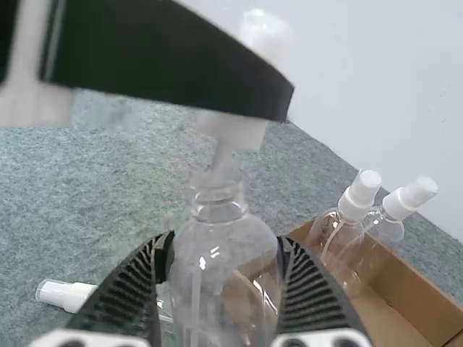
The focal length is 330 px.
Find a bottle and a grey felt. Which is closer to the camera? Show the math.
Bottle: at (226, 278), depth: about 11.2 cm
Grey felt: at (87, 191), depth: about 37.0 cm
Compare the depths: 11.2 < 37.0
Closer: bottle
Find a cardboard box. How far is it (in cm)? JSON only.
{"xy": [404, 311], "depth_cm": 31.9}
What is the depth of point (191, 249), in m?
0.114
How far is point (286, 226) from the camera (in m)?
0.411
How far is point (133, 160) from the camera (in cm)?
43.3
